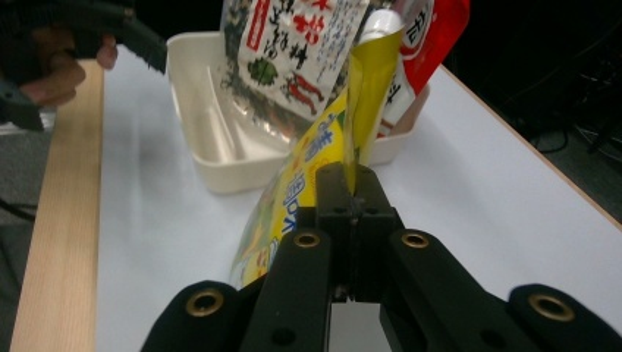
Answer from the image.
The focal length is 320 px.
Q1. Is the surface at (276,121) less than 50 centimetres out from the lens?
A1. Yes.

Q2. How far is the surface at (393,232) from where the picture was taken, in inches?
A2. Approx. 3.1 inches.

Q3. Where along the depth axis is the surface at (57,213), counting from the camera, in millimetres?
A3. Approx. 282 millimetres.

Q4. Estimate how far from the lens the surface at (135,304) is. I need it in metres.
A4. Approx. 0.230 metres.

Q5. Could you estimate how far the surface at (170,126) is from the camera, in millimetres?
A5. Approx. 350 millimetres.

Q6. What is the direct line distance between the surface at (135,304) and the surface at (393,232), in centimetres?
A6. Approx. 22.7 centimetres.

